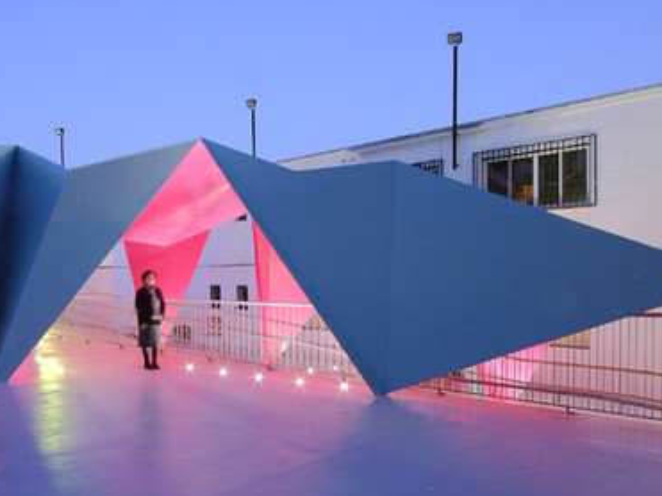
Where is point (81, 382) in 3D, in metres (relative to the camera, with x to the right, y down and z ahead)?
(-3.47, 1.87, 7.61)

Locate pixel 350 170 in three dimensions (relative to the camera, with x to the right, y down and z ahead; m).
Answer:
(0.22, -0.87, 6.56)

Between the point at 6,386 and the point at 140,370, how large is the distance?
2.04m

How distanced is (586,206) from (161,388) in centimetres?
910

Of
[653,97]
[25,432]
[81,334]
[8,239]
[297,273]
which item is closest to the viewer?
[25,432]

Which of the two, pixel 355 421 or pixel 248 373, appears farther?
pixel 248 373

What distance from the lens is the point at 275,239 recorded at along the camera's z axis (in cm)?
667

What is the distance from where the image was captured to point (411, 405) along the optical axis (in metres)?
6.26

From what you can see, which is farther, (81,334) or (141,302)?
(81,334)

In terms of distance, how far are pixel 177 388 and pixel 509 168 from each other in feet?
29.3

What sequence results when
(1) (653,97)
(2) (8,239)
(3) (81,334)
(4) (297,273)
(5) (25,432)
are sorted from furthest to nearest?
(3) (81,334) > (1) (653,97) > (2) (8,239) > (4) (297,273) > (5) (25,432)

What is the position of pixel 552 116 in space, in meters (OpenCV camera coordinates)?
(4.57, -2.69, 12.26)

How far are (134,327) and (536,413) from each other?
1122 centimetres

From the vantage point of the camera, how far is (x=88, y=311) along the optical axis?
1681 centimetres

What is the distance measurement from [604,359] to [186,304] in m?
8.32

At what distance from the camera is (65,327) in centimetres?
1679

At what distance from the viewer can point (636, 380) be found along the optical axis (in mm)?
10206

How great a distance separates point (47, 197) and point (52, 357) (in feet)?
13.1

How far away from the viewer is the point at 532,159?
12.6 meters

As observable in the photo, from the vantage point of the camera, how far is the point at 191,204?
9970mm

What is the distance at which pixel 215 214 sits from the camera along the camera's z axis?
1101 centimetres

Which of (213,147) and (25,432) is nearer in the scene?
(25,432)

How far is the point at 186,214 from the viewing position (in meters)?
10.7
